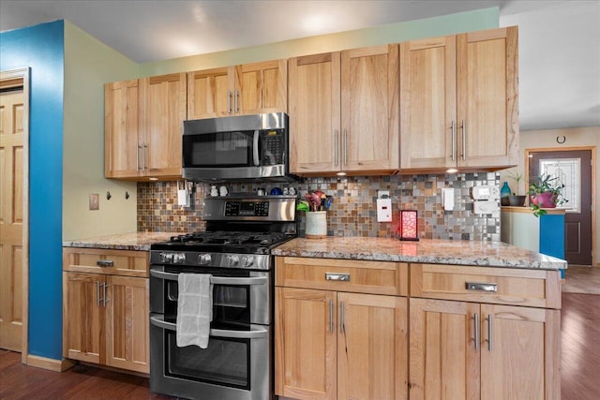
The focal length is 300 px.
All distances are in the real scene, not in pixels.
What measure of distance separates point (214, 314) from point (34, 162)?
1.82 m

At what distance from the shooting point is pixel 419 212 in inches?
85.3

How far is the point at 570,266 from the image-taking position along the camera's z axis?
5.47 m

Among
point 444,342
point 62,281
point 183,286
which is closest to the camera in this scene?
point 444,342

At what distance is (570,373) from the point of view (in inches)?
82.8

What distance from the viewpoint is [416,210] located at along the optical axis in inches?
85.2

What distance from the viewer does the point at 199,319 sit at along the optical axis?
1.70 metres

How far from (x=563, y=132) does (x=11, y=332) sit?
8267mm

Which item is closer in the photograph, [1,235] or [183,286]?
[183,286]

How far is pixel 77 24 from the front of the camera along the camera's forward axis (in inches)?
88.4

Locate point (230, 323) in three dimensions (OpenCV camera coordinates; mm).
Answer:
(-398, 705, 1721)

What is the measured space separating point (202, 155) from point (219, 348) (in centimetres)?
128

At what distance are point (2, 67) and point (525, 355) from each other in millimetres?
3912

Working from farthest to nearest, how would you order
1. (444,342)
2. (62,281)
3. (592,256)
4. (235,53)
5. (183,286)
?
(592,256) > (235,53) > (62,281) > (183,286) > (444,342)

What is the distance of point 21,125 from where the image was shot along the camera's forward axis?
96.4 inches

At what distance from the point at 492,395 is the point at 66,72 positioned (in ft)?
10.8

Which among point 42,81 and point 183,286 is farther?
point 42,81

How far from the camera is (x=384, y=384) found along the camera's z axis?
1.54 m

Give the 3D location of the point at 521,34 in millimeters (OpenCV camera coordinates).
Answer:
(1871, -1401, 2549)

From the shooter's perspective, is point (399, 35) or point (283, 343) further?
point (399, 35)

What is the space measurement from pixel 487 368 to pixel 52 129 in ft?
10.1

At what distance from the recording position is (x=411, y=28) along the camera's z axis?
221 centimetres

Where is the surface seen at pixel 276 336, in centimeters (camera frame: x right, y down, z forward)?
(-13, 77, 170)
